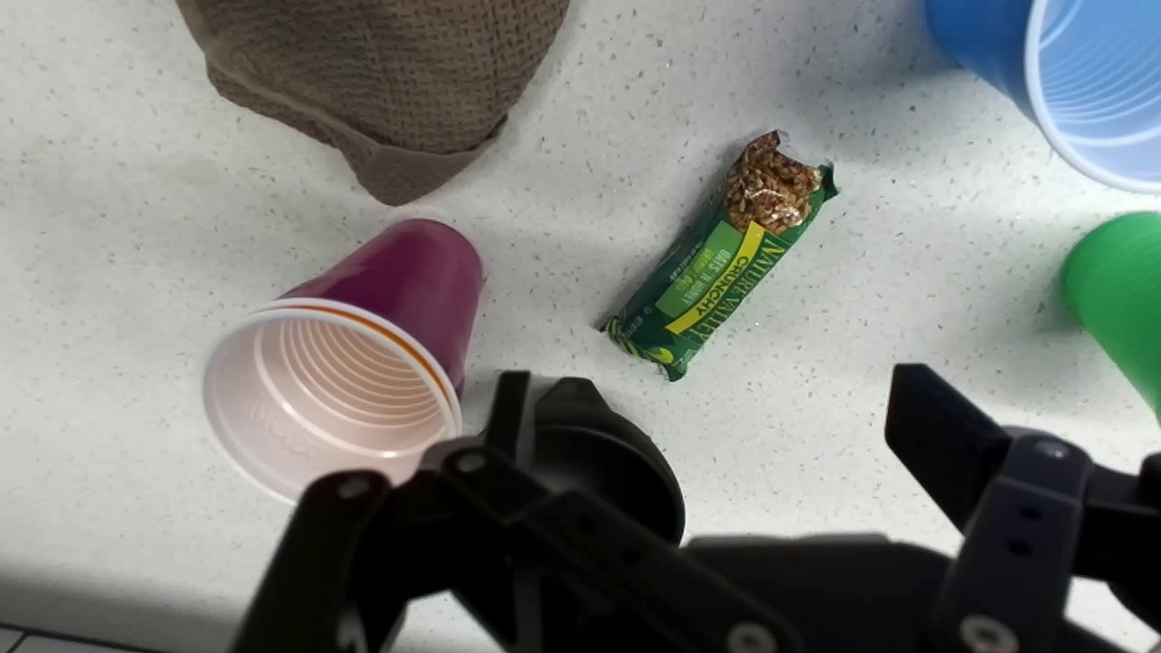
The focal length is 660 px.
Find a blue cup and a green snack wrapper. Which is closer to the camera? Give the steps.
Blue cup: at (1066, 53), depth ≈ 24.5 cm
Green snack wrapper: at (744, 234), depth ≈ 29.2 cm
Compare the depths: 24.5 < 29.2
Answer: blue cup
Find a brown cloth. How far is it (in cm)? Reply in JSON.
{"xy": [393, 75], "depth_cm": 25.0}
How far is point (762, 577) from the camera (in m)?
0.091
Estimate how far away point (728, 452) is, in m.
0.387
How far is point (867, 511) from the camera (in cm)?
39.8
